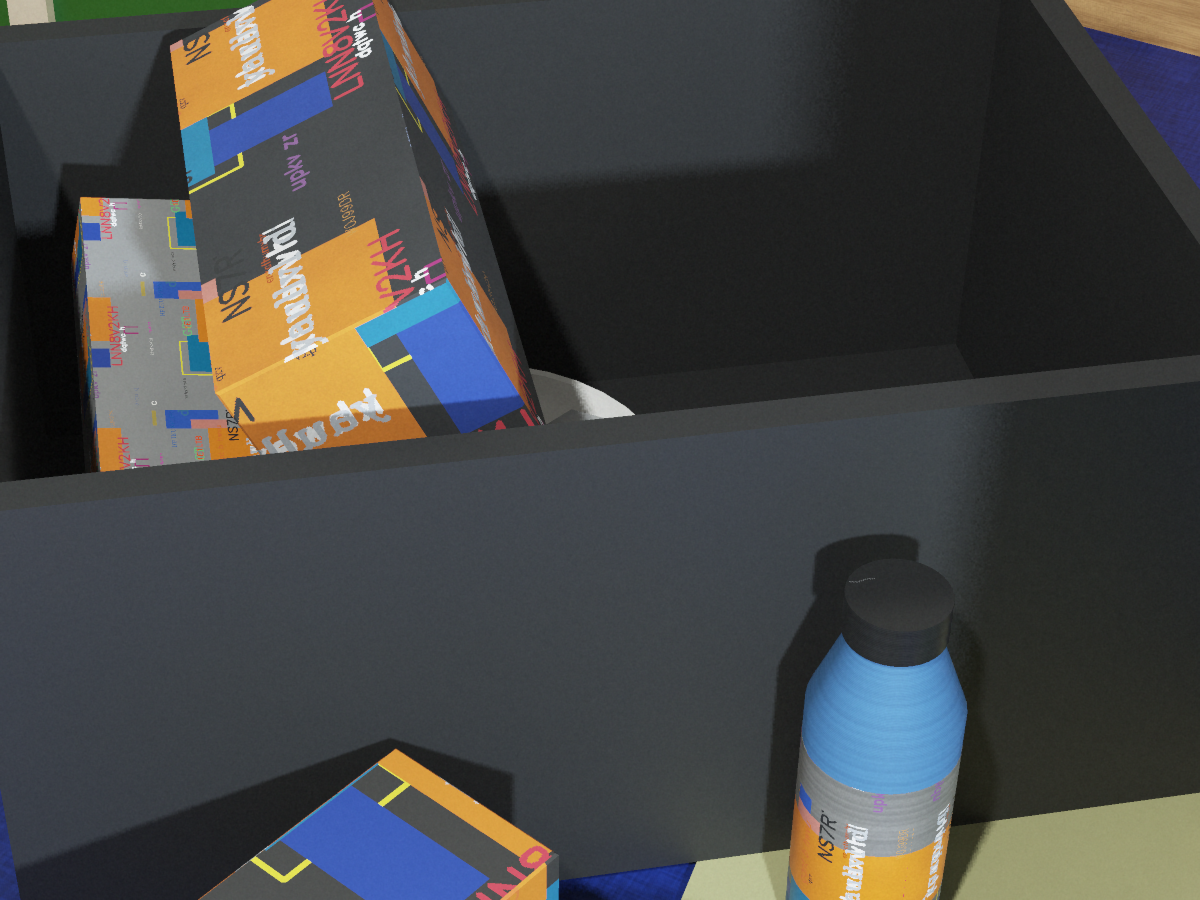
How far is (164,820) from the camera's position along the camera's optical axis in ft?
2.391

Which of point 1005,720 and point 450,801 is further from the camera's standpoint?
point 1005,720

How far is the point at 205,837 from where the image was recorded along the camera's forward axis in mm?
736

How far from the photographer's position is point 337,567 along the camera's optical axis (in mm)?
683

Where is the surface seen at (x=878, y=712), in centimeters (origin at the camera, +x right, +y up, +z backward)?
(7.6, -7.2, -68.8)

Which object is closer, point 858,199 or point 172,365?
point 172,365

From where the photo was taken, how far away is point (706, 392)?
0.973m

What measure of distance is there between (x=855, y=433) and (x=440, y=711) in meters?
0.145

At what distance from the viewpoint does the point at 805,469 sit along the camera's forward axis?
0.695 meters

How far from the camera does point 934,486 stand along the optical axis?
708 millimetres

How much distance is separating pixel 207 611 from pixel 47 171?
25.1cm

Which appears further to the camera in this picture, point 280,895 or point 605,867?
point 605,867

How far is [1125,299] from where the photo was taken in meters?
0.821

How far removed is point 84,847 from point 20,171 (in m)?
0.260

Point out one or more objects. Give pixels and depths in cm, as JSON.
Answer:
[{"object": "bottle", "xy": [880, 744], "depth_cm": 69.1}]

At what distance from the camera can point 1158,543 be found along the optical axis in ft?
2.427

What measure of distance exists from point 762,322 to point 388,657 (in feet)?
1.032

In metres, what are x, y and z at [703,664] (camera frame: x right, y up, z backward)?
(0.030, -0.063, -0.733)
